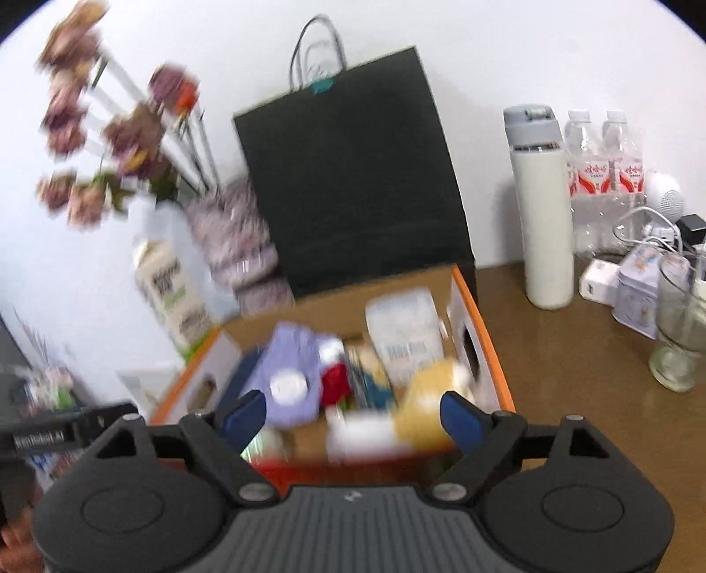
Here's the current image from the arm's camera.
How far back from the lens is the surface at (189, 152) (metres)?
Maybe 0.340 metres.
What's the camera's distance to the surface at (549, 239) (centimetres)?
30.6 centimetres from the camera.
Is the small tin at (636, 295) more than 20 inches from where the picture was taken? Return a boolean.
False
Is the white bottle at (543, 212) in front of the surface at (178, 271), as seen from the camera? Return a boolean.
True
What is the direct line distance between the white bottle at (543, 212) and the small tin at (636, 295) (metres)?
0.138 metres
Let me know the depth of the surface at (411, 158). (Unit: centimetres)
The depth is 32.6 centimetres.
